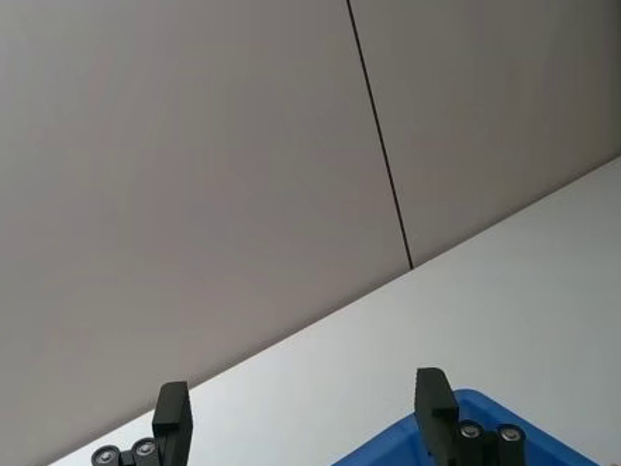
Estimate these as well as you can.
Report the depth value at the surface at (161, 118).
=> The camera is 48.7 cm from the surface at (161, 118).
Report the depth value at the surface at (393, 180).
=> The camera is 64.0 cm from the surface at (393, 180).
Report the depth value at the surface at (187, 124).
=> The camera is 50.1 cm from the surface at (187, 124).
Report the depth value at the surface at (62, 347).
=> The camera is 47.6 cm from the surface at (62, 347).
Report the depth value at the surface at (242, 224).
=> The camera is 54.9 cm from the surface at (242, 224).
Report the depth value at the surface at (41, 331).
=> The camera is 46.4 cm from the surface at (41, 331).
